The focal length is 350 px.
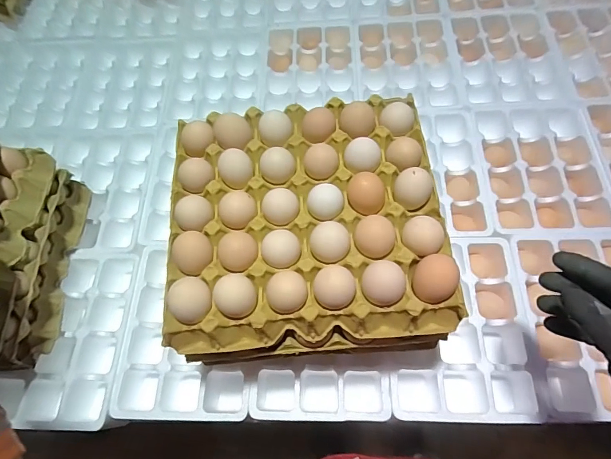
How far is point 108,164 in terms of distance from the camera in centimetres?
63.0

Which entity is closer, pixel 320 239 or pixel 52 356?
pixel 320 239

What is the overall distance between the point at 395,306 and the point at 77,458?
1.242 m

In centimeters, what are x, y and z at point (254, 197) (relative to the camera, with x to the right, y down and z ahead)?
(-5.7, -3.5, 39.5)

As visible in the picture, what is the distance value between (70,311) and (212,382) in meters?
0.237

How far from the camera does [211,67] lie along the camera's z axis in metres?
0.712

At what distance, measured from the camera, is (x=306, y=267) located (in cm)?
35.1

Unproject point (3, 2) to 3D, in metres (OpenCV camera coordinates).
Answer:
(-0.636, -0.478, 0.746)

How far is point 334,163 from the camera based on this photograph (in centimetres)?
40.2

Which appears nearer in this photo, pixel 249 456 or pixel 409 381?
pixel 409 381

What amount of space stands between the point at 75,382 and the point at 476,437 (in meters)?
1.227

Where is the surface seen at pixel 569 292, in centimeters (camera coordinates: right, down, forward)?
(21.8, 5.2, 29.3)

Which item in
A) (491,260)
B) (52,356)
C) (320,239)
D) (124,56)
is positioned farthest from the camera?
(124,56)

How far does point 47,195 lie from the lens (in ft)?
1.637

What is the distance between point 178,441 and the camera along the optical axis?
1.167 meters

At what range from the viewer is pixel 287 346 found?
0.370 meters

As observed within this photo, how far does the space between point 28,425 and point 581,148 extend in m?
0.923

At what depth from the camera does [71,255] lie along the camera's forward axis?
1.814 ft

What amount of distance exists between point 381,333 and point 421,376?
214 millimetres

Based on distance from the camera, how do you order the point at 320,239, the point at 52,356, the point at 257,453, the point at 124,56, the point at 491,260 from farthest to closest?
the point at 257,453
the point at 124,56
the point at 491,260
the point at 52,356
the point at 320,239

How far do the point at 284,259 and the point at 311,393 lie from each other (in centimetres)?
25.9

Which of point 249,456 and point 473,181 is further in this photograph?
point 249,456

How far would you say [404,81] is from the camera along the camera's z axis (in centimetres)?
67.0
